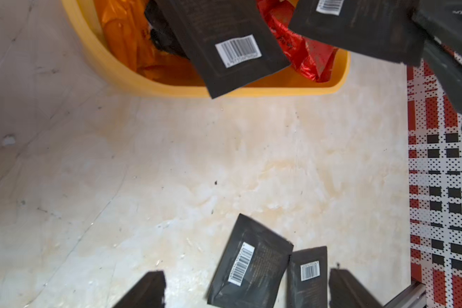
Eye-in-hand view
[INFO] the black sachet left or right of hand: right
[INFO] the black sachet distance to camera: 168 mm
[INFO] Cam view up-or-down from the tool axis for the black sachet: up
